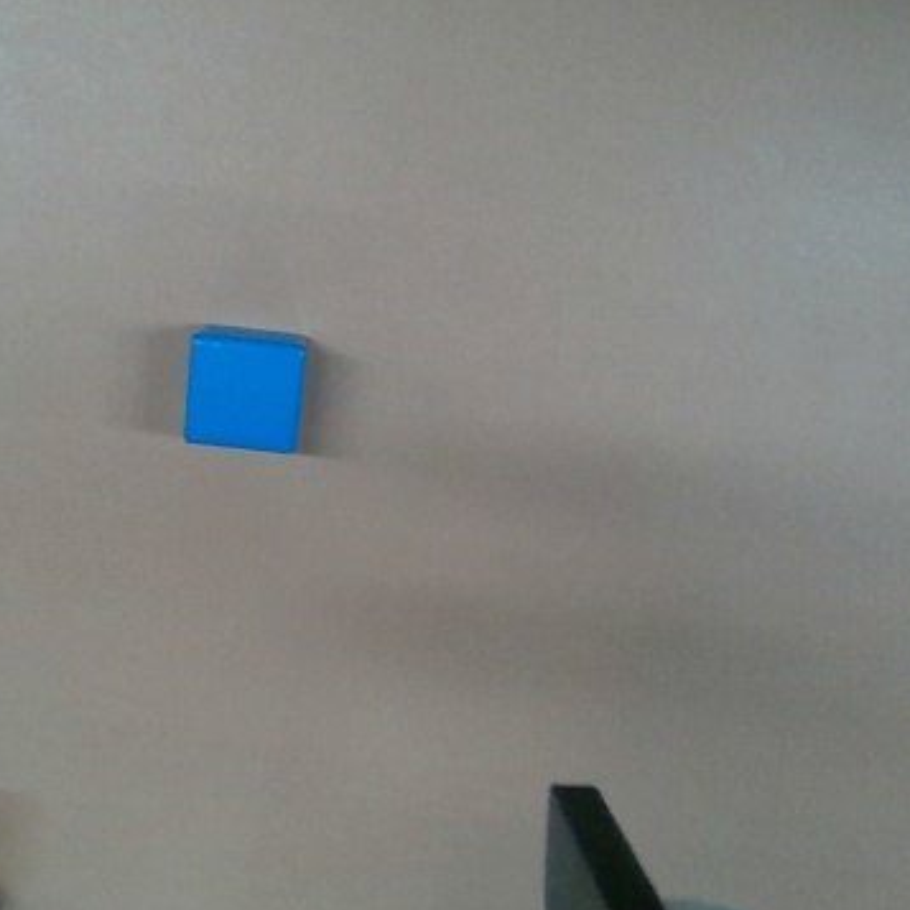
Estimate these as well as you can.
the table there at (x=248, y=895) offset from fingertips along pointing direction:
360 mm.
the table there at (x=248, y=895) sideways distance from gripper:
33 mm left.
required vertical gripper shift to the table there at (x=248, y=895), wrist frame:
232 mm down.
